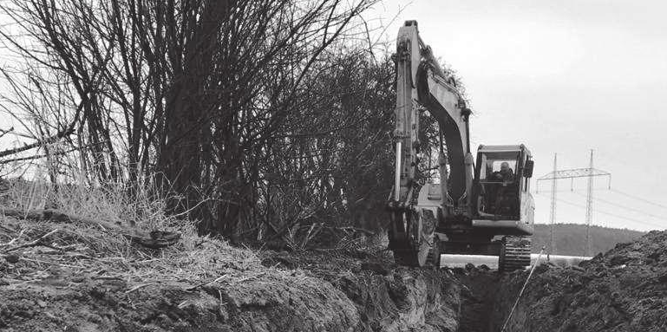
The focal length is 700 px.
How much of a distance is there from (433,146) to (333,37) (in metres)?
17.8

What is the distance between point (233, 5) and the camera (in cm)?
647

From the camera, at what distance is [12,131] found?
6.19 metres

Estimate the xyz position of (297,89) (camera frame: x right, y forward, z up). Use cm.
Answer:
(-40, 781, 85)

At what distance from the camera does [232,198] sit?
761cm

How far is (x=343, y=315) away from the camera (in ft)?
19.6

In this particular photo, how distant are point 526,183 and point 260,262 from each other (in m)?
9.03

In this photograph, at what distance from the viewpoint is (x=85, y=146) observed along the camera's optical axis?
6210mm

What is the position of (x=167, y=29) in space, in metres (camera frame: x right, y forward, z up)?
(-1.49, 6.40, 1.23)

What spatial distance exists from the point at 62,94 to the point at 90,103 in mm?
363

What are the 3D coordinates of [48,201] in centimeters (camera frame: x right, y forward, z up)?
(-215, 536, -27)

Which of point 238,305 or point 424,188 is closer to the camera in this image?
point 238,305

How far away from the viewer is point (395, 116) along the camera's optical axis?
10600 millimetres

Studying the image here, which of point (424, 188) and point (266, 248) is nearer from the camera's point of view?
point (266, 248)

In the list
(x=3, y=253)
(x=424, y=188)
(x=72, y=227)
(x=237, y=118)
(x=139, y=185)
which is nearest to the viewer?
(x=3, y=253)

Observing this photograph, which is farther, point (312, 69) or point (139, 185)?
point (312, 69)

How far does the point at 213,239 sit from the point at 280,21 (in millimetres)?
2237

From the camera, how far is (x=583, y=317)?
8.19 m

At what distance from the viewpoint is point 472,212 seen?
523 inches

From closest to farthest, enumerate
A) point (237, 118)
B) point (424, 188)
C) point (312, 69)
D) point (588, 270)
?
point (237, 118), point (312, 69), point (588, 270), point (424, 188)

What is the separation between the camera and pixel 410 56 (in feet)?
35.3

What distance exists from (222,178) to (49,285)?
3.78 meters

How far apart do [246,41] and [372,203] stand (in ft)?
51.1
